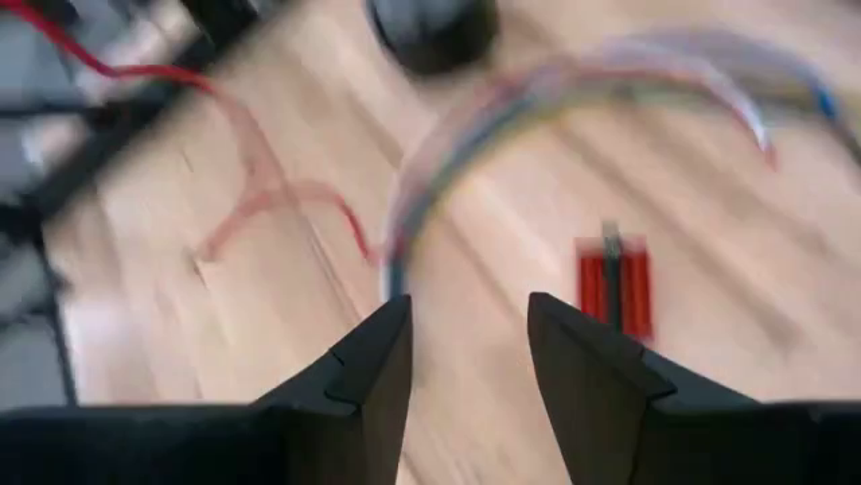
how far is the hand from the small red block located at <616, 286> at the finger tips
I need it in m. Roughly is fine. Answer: approx. 0.20 meters
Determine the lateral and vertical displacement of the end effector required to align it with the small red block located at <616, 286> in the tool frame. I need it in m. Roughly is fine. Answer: right: 0.11 meters, down: 0.07 meters
